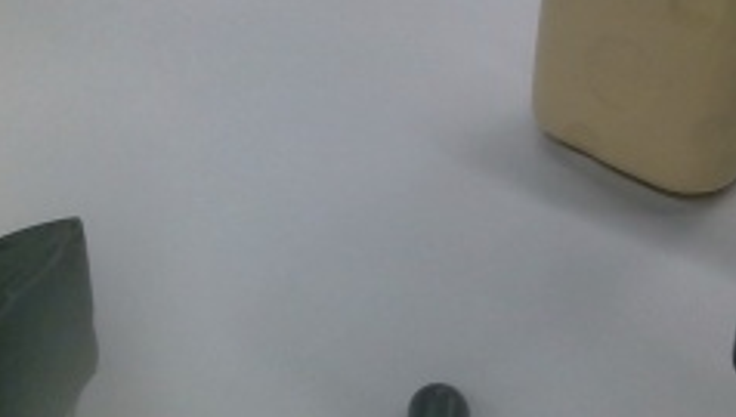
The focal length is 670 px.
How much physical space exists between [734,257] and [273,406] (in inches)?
6.17

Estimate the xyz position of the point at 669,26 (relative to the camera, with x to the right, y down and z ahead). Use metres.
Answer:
(0.091, -0.055, 0.204)

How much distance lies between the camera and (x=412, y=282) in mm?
226

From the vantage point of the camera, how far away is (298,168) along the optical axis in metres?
0.272

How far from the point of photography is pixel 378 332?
0.212 metres

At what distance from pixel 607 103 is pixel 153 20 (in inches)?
10.10

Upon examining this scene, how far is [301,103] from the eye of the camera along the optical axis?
30.6 cm

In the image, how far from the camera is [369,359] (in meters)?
0.205

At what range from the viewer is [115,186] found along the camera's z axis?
0.889ft

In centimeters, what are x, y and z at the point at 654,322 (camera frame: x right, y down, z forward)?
(8.7, 3.5, 20.8)

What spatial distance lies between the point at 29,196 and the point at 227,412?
139mm

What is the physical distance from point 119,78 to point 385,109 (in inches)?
5.41

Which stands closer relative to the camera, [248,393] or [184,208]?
[248,393]

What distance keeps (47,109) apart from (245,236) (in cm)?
14.0

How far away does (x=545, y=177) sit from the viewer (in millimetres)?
259

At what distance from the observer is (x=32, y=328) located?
0.074 metres

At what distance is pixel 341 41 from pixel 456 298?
17.4cm

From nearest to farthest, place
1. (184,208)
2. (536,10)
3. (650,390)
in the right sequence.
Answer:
(650,390), (184,208), (536,10)

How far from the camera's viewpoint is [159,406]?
19.8cm

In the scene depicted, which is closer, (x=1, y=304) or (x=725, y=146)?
(x=1, y=304)

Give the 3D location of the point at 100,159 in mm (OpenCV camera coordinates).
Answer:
(-115, -21, 285)

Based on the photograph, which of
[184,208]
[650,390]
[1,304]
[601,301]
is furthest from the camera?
[184,208]

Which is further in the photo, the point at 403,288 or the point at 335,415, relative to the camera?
the point at 403,288
